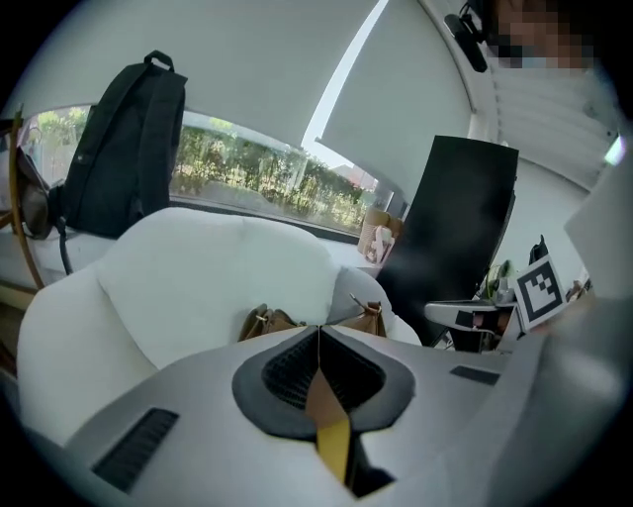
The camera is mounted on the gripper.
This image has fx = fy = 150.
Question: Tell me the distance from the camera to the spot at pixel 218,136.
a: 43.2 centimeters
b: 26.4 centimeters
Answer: a: 43.2 centimeters

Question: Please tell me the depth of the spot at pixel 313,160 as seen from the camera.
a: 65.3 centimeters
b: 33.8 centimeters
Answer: a: 65.3 centimeters

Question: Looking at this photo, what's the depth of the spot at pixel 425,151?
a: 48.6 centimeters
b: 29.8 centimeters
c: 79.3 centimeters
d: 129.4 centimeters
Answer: c: 79.3 centimeters

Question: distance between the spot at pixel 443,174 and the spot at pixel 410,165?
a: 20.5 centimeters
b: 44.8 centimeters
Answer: b: 44.8 centimeters

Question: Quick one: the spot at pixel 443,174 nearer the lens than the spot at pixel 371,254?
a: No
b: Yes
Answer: b: Yes

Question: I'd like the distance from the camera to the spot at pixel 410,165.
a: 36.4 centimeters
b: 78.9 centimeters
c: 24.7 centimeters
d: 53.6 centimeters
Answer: b: 78.9 centimeters

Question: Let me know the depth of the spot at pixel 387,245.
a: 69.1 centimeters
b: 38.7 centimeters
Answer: a: 69.1 centimeters

